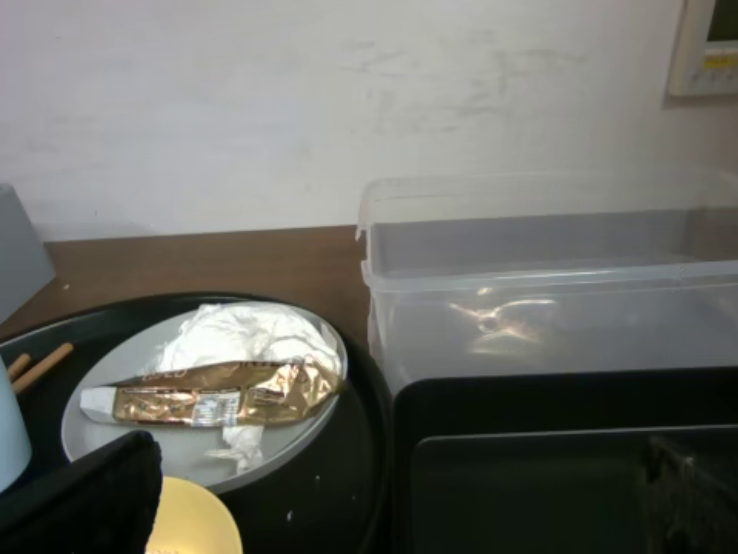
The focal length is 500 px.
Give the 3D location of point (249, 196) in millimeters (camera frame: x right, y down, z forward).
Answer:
(-143, -98, 612)

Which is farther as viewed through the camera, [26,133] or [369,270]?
[26,133]

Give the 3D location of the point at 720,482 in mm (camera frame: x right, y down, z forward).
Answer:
(51, 30, 69)

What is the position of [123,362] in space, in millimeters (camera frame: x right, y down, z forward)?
(-184, 64, 385)

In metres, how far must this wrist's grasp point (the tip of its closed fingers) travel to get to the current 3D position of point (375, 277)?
0.20

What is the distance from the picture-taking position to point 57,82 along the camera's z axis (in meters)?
0.55

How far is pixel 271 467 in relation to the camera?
0.28 metres

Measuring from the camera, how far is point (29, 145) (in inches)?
23.14

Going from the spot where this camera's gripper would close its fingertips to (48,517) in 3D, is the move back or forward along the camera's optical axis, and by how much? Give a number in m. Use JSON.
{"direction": "back", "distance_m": 0.026}

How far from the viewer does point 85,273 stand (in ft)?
1.86

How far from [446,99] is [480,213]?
6.83 inches

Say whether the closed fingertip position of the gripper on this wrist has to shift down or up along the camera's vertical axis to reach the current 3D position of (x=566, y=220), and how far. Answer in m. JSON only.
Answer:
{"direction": "up", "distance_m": 0.087}

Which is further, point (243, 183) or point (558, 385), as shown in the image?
point (243, 183)

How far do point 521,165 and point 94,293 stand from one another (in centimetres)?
49.1

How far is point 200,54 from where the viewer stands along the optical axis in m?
0.54

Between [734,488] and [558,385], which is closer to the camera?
[734,488]

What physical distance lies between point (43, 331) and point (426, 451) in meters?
0.33

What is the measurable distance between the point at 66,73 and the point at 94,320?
0.29 meters

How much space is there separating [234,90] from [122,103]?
0.416 feet

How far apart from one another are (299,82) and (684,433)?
0.48 m

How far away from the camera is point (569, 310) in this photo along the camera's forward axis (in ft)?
0.98

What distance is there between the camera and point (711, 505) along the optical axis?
0.07m

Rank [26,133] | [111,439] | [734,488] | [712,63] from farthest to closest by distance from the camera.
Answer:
[26,133] > [712,63] > [111,439] > [734,488]

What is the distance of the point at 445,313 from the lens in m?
0.30

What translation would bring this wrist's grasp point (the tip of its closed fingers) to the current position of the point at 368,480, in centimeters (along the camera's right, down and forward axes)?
(-0.5, 8.4, 19.5)

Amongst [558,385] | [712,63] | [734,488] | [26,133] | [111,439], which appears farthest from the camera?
[26,133]

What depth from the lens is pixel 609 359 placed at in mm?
327
